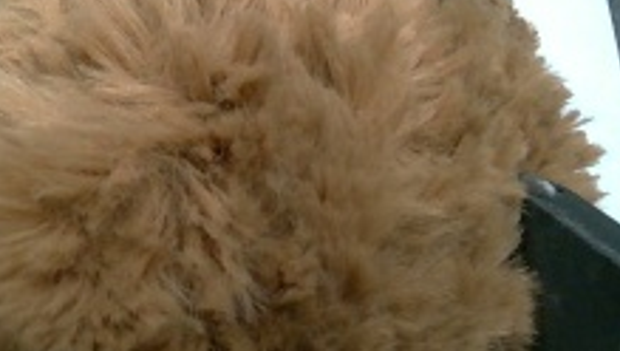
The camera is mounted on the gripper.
> How far back from the lens is the bear seen at 222,239? In cm, please.
about 6.3 centimeters
> Checking: how far is point 128,309 from my camera right now? In cm, please.
about 5.9 centimeters
> Given point 522,159 and point 567,38, return the one closer to the camera.
point 522,159
> What depth does the camera see point 445,267 at? In cm, please.
about 7.4 centimeters
> How far away from the viewer does point 284,335 sit? In cm, please.
about 6.4 centimeters
> Where along the depth axis is point 315,157, counting from the camera? In cm, please.
about 6.7 centimeters
> Estimate depth: point 324,151. In cm, please.
about 6.8 centimeters
